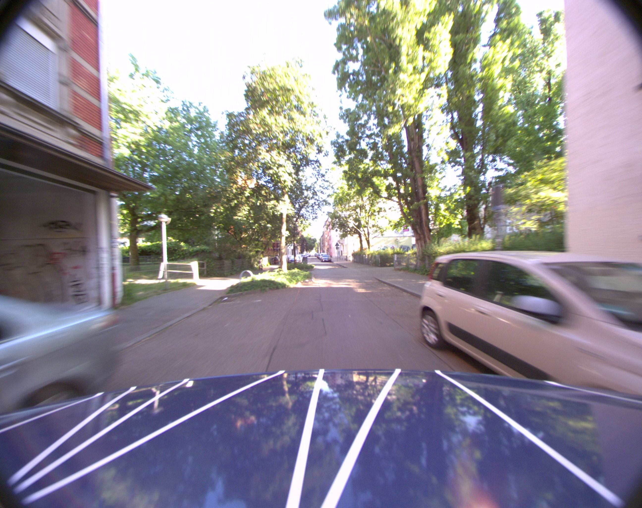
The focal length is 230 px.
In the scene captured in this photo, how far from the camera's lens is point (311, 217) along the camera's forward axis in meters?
24.0

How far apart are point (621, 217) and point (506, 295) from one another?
13.9 ft

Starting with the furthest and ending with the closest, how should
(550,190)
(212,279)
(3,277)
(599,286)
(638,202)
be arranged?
(212,279) → (550,190) → (3,277) → (638,202) → (599,286)

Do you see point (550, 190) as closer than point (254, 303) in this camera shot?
No

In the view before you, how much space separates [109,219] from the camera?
6.57 metres

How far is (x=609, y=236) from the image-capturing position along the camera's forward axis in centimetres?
455

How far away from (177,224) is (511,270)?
2059 centimetres

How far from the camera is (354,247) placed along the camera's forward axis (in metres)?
38.7

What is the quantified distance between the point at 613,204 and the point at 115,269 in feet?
40.3

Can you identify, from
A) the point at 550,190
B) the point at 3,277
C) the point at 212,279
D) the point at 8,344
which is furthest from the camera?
the point at 212,279

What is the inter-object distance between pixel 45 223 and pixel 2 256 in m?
1.51

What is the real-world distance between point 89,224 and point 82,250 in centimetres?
78

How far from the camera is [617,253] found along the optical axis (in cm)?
444

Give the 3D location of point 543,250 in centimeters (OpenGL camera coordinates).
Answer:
(617, 15, -628)

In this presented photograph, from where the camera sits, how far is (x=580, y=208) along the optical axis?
16.5 feet

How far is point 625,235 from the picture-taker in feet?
14.2

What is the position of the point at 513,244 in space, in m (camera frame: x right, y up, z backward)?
(6.02, 0.38, -7.09)

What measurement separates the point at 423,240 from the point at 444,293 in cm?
1266

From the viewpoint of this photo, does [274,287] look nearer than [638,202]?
No

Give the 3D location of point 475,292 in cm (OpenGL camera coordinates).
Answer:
(181, -42, -267)

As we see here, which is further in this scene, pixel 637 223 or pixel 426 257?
pixel 426 257

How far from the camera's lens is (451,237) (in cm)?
2797

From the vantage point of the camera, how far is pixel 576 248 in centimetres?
516
